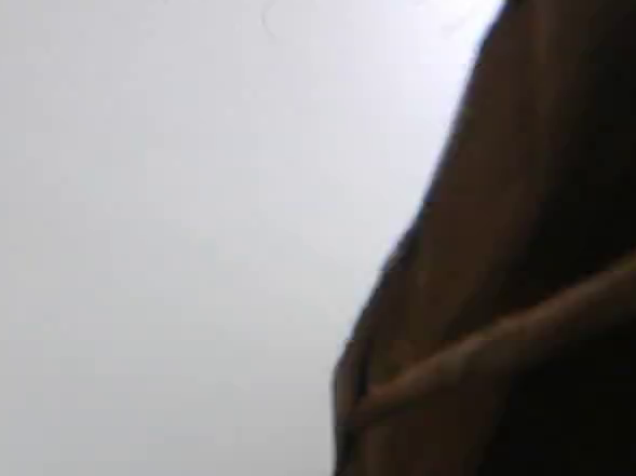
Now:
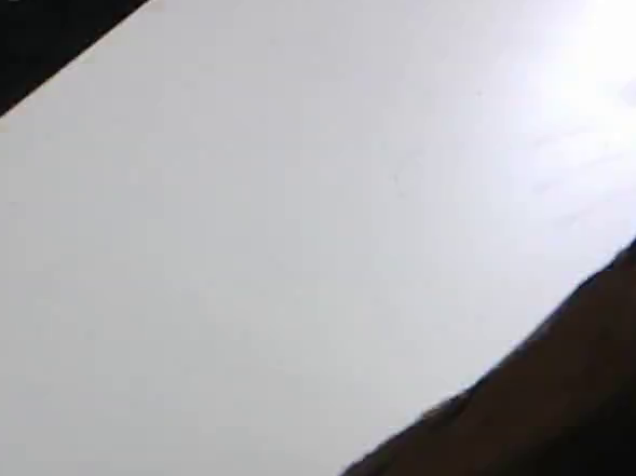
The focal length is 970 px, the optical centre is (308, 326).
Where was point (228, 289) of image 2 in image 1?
[109, 186]
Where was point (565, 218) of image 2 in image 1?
[449, 35]
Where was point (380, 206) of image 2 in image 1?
[253, 65]
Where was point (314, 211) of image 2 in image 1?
[184, 84]
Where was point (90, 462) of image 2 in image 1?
[0, 392]
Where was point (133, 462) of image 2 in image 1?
[45, 383]
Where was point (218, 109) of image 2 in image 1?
out of view
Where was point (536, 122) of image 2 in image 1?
out of view
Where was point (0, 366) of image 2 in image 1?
out of view
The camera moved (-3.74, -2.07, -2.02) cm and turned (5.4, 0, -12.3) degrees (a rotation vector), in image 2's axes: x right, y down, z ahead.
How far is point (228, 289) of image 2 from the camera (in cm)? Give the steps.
In image 1: (109, 186)
Lens distortion: small
Corrected for the turn = (109, 186) rotated by (-5.4, 0, 12.3) degrees = (135, 239)
Shift in x = 135 - 228 = -93 px
Pixels from centre = 135 - 308 = -173 px
Depth = (focal length * move right - pixels from centre * move ahead) / shift = (970 * (-3.74) - (-173) * (-2.02)) / (-93) = (-3627.8 - 349.46) / (-93) = -3977.26 / (-93) = 42.8 cm
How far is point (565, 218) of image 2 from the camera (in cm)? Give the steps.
In image 1: (449, 35)
Lens distortion: small
Corrected for the turn = (449, 35) rotated by (-5.4, 0, 12.3) degrees = (494, 167)
Shift in x = 494 - 565 = -71 px
Pixels from centre = 494 - 308 = 186 px
Depth = (focal length * move right - pixels from centre * move ahead) / shift = (970 * (-3.74) - 186 * (-2.02)) / (-71) = (-3627.8 - (-375.72)) / (-71) = -3252.08 / (-71) = 45.8 cm
